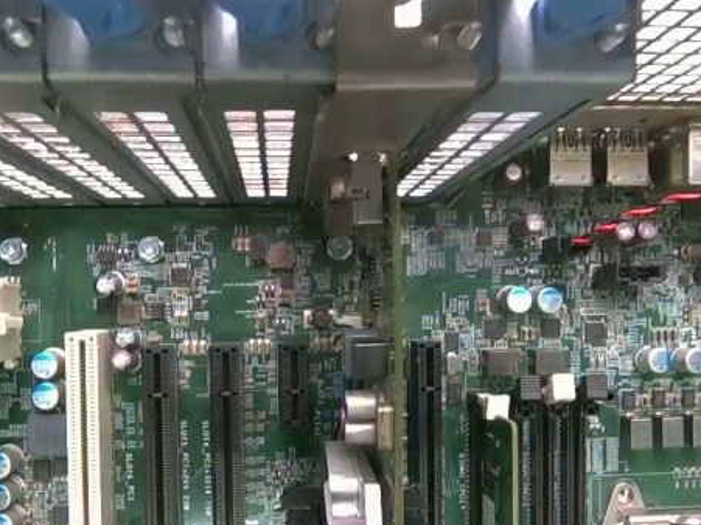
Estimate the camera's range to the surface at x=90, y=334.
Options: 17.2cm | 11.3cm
17.2cm
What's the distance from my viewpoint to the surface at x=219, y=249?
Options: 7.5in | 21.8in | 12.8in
7.5in
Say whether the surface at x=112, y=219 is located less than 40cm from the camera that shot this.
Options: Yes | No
Yes
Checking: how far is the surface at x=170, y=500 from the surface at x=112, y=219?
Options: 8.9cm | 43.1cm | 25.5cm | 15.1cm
8.9cm
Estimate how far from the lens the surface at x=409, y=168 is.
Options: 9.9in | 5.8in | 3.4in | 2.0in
5.8in
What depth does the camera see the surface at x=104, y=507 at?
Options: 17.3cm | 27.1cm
17.3cm
